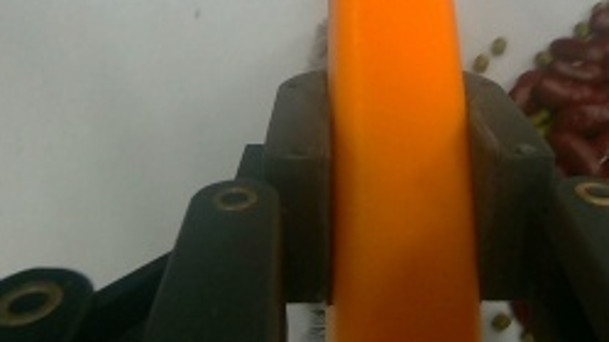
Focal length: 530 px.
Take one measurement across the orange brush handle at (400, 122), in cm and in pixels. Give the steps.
Real size ≈ 2.2 cm
Edge pixels: (333, 122), (465, 122)
Size in pixels = 465 - 333 = 132 px
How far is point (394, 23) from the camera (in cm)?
8.8
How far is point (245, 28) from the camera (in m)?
0.169
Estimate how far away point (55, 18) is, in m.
0.179
